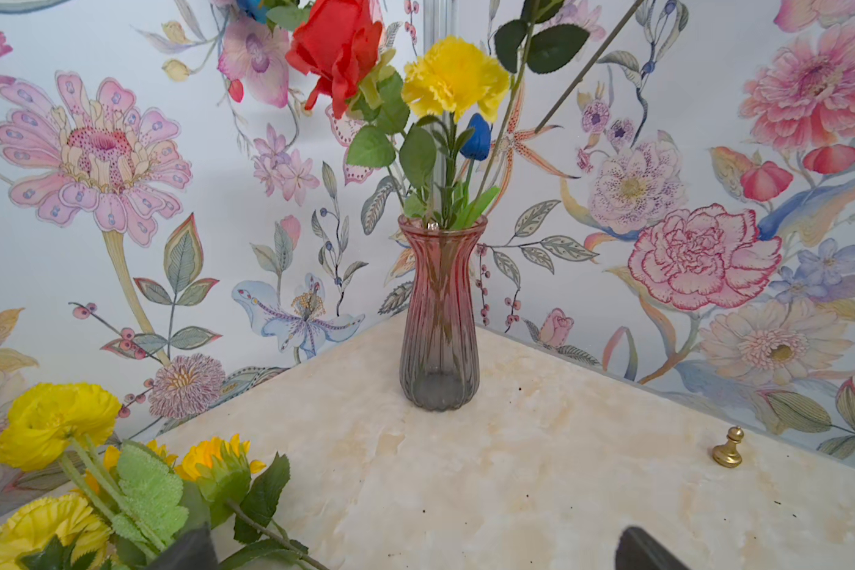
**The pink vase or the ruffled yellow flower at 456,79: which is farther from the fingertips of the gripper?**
The pink vase

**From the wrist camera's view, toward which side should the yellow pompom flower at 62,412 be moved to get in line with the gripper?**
Right

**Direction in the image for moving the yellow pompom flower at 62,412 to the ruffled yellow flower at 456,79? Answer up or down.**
Up

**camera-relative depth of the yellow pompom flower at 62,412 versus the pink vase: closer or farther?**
Closer

